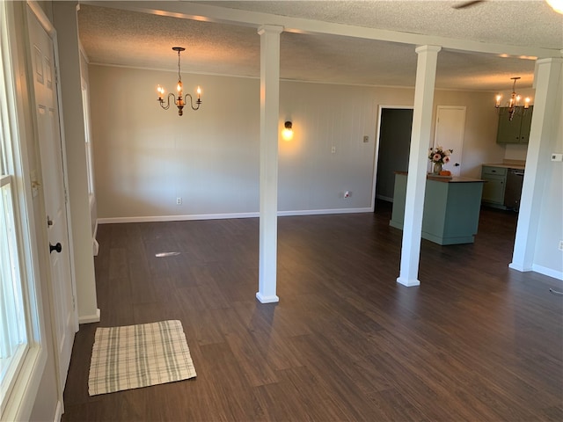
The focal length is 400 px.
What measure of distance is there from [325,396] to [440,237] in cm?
390

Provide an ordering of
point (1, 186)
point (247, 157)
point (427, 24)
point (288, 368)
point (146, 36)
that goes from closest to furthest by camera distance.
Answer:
1. point (1, 186)
2. point (288, 368)
3. point (427, 24)
4. point (146, 36)
5. point (247, 157)

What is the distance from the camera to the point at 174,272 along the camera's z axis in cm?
427

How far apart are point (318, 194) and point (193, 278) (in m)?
4.02

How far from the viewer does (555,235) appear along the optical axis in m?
4.42

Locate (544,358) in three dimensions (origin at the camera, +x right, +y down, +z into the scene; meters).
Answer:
(1.82, 1.02, 2.76)

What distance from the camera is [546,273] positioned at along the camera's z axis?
14.8ft

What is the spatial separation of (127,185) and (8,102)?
507 centimetres

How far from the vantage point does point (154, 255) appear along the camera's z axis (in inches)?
190

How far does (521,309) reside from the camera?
3.55 m

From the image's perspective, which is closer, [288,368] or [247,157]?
[288,368]

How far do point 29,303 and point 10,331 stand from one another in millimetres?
163

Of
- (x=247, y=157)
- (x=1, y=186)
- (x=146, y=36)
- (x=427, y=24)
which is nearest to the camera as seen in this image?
(x=1, y=186)

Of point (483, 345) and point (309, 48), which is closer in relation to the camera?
point (483, 345)

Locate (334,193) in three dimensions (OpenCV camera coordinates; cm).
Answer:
(104, -33, 776)

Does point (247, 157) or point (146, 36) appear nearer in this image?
point (146, 36)

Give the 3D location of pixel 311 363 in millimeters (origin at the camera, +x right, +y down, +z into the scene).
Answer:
(200, 1006, 2629)

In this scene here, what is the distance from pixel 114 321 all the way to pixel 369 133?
599 centimetres

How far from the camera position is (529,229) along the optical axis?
4555 mm

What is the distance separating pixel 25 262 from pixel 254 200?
559cm

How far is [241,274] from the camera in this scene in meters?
4.25

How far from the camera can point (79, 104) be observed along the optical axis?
9.53 ft

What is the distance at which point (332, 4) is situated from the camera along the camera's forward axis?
9.41 ft
